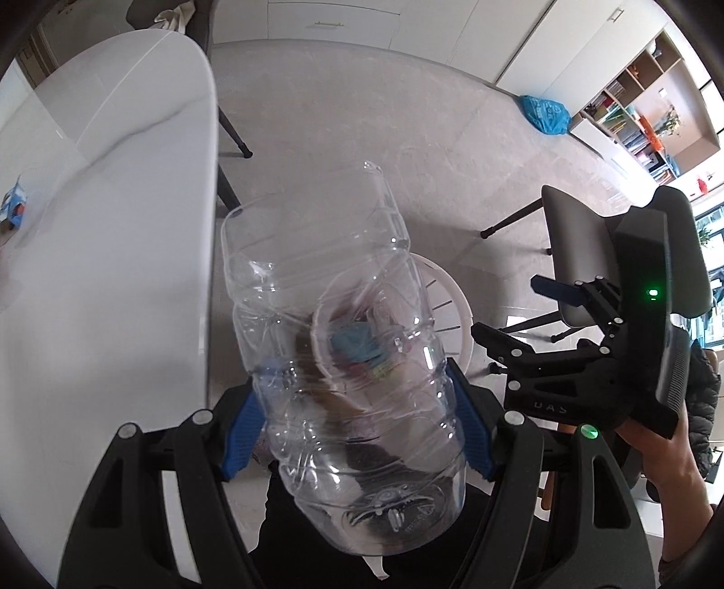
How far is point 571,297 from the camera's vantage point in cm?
18.2

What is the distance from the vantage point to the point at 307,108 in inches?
42.63

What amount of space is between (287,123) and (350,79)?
0.503 meters

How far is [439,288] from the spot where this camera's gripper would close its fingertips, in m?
0.333

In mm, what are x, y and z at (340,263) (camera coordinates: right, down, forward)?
(-8, -16, 131)

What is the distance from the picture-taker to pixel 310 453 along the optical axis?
0.111 metres

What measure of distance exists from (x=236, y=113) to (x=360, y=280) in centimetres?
135.6

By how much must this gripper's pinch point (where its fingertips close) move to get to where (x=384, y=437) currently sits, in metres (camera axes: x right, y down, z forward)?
(0.013, 0.029, -0.016)

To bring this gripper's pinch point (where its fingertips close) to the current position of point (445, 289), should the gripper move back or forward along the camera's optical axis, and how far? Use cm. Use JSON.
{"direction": "forward", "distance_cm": 29.7}

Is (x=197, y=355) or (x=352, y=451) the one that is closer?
(x=352, y=451)

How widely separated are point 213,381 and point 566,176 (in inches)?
89.17

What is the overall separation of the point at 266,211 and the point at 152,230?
0.287 feet

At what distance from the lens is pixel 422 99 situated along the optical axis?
4.044ft

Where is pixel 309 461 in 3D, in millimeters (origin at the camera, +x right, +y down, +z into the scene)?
(-22, 75, 111)

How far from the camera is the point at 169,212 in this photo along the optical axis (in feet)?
0.479

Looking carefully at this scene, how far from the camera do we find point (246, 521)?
2.314 ft

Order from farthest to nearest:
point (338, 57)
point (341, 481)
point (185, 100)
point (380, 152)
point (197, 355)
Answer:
1. point (338, 57)
2. point (380, 152)
3. point (185, 100)
4. point (197, 355)
5. point (341, 481)

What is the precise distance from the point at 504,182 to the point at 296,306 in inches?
57.16

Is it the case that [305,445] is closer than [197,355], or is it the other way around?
[305,445]

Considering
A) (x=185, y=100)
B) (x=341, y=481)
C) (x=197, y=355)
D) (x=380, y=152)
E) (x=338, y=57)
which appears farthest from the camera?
(x=338, y=57)

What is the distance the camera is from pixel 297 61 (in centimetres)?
115.8

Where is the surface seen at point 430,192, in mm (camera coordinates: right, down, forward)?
(309, -434, 1086)

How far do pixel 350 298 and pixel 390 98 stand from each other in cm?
149.1

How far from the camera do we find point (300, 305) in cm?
12.3

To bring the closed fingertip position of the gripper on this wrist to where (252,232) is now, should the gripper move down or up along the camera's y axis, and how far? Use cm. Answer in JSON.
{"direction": "up", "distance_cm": 6.6}

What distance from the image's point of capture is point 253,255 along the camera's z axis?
0.124 metres

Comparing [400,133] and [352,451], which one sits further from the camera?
[400,133]
